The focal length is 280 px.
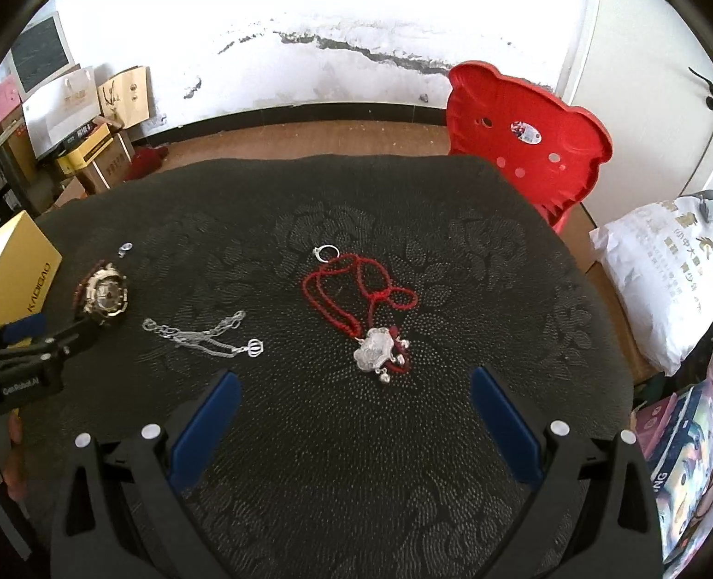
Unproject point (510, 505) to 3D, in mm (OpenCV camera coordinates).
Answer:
(105, 148, 129)

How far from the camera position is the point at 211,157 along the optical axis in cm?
114.1

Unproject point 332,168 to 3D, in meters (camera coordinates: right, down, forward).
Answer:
(-0.027, -0.141, 0.309)

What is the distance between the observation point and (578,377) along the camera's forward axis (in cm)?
17.7

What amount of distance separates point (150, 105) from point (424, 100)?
153.7 centimetres

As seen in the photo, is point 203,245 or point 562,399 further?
point 203,245

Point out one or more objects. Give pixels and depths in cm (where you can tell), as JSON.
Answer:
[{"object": "chain", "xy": [198, 333]}, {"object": "ring", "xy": [327, 252]}, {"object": "watch", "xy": [107, 294]}, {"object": "red plastic chair", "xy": [525, 137], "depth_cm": 38.2}, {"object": "red necklace", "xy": [359, 294]}]

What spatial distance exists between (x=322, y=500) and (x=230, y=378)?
0.348 feet

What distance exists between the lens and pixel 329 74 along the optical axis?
1.08 m

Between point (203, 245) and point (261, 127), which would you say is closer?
point (203, 245)

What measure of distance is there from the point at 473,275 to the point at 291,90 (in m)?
1.41

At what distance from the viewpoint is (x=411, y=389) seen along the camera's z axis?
7.03 inches

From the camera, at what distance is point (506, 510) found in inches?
5.01

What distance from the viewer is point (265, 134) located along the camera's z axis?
1.23 meters

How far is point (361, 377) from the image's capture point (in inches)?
7.24

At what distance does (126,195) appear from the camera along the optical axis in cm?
30.4

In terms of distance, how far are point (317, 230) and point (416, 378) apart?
155 mm

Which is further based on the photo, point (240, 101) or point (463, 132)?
point (240, 101)
